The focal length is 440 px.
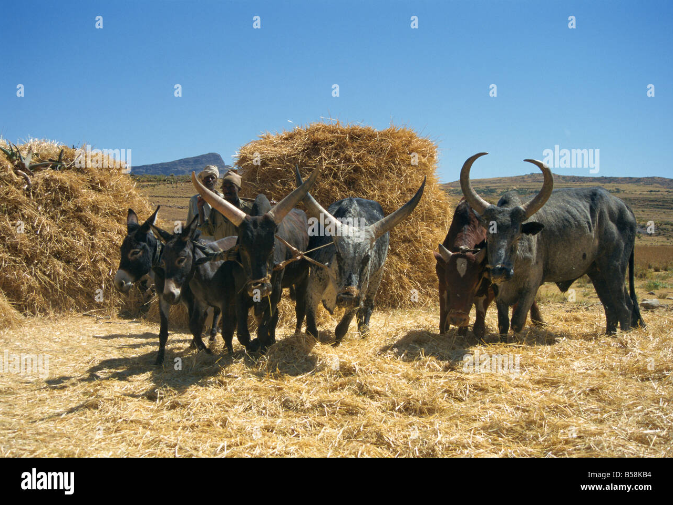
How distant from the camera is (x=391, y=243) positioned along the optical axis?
861 centimetres

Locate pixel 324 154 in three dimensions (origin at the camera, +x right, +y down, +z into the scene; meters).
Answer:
(-0.22, -1.82, 8.28)

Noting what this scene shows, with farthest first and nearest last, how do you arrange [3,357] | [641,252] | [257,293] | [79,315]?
[641,252]
[79,315]
[3,357]
[257,293]

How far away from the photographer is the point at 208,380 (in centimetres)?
466

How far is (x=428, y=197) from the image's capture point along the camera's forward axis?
9.13 metres

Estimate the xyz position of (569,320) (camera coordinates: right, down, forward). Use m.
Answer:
(3.88, 1.13, 7.40)

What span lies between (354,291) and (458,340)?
1.98 m

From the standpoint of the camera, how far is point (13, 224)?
8.22 m

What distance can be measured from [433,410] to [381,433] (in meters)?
0.70

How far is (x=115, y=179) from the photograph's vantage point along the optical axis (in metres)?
9.80

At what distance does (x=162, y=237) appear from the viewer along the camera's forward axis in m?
5.15

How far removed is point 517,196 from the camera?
617cm

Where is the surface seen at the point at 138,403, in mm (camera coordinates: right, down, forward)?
(-1839, 1403, 4140)

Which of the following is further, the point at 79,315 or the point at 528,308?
the point at 79,315

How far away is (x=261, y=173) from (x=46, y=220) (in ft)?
13.8

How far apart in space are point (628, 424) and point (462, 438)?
140cm

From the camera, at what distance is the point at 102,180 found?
9.60 m

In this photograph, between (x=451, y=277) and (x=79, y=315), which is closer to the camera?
(x=451, y=277)

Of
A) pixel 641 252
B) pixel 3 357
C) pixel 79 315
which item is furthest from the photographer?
pixel 641 252

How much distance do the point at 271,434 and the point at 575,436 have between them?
2313 mm

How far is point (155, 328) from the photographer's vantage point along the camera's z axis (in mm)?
8069

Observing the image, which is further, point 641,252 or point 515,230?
point 641,252

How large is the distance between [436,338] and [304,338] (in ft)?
5.95
